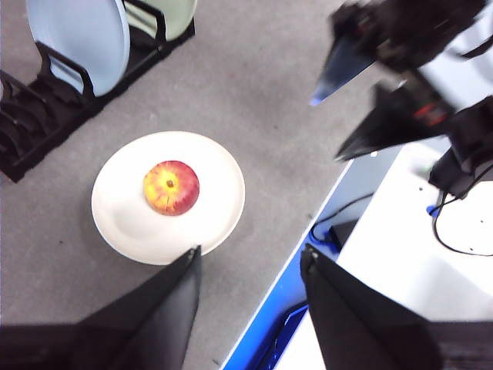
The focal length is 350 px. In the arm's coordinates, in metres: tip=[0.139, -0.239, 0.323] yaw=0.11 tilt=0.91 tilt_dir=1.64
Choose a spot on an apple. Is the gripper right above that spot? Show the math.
Apple: pixel (172, 186)
Spot straight below the gripper: (240, 353)
Offset right in the picture ≈ -0.092 m
Offset up in the picture ≈ 0.192 m
Picture right, in the arm's axes = (cos(yaw), sin(yaw)) = (cos(0.11), sin(0.11)) = (0.994, 0.110)
Picture up, in the arm's axes = (-sin(yaw), cos(yaw)) = (-0.110, 0.994)
Move = offset right · picture right + offset up · picture up = -0.092 · (0.994, 0.110) + 0.192 · (-0.110, 0.994) = (-0.113, 0.181) m
Goal = tip + move = (0.139, -0.239) + (-0.113, 0.181) = (0.026, -0.058) m
Distance to move = √((-0.113)² + 0.181²) = 0.213 m
Lined up (within 0.02 m)? 0.213 ≥ 0.02, so no
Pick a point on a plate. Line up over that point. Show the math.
Plate: pixel (148, 237)
Spot straight below the gripper: (240, 353)
Offset right in the picture ≈ -0.123 m
Offset up in the picture ≈ 0.137 m
Picture right, in the arm's axes = (cos(yaw), sin(yaw)) = (cos(0.11), sin(0.11)) = (0.994, 0.110)
Picture up, in the arm's axes = (-sin(yaw), cos(yaw)) = (-0.110, 0.994)
Move = offset right · picture right + offset up · picture up = -0.123 · (0.994, 0.110) + 0.137 · (-0.110, 0.994) = (-0.137, 0.123) m
Goal = tip + move = (0.139, -0.239) + (-0.137, 0.123) = (0.002, -0.116) m
Distance to move = √((-0.137)² + 0.123²) = 0.184 m
Lined up before the move (within 0.02 m)? 0.184 ≥ 0.02, so no
